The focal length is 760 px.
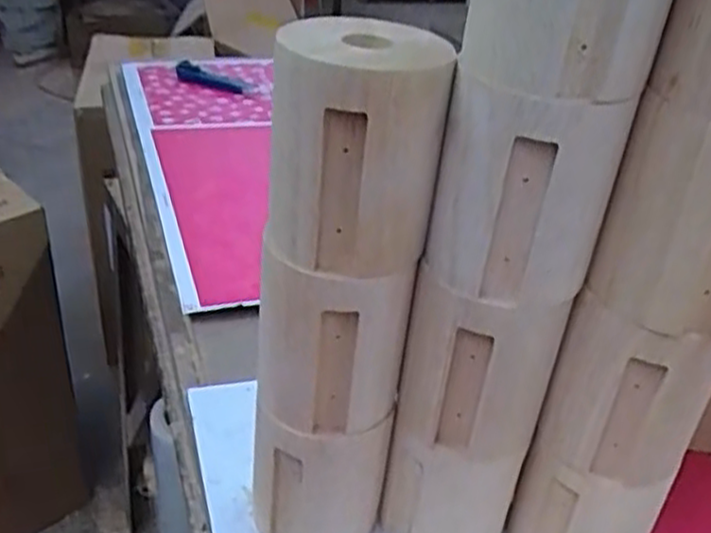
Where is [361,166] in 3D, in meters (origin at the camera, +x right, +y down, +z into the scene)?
(0.003, -0.044, 0.335)

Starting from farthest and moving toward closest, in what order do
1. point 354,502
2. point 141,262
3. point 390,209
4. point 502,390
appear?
point 141,262, point 354,502, point 502,390, point 390,209

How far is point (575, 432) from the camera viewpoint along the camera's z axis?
39.7 cm

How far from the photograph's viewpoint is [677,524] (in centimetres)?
49.1

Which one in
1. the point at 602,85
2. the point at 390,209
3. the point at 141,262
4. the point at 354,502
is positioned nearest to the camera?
the point at 602,85

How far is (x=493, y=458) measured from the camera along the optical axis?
40.6cm

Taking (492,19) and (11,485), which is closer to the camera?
(492,19)

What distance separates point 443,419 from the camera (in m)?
0.40

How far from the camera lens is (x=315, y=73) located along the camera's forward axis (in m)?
0.32

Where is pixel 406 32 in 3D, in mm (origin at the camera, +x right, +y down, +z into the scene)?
(24, -113, 364)

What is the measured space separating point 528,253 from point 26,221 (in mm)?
881

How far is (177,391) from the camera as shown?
0.62m

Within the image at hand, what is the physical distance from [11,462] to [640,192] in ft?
3.40

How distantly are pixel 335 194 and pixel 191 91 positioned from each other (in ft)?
2.98

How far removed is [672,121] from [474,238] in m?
0.10

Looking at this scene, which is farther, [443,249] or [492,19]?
[443,249]

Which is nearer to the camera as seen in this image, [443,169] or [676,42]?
[676,42]

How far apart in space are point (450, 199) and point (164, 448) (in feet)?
2.12

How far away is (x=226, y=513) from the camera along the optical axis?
1.554 ft

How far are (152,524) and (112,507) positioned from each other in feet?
0.26

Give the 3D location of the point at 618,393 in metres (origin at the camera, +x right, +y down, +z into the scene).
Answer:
(0.130, 0.063, 0.373)

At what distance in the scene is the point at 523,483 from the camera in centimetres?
44.2

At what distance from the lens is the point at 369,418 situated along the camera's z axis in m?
0.41
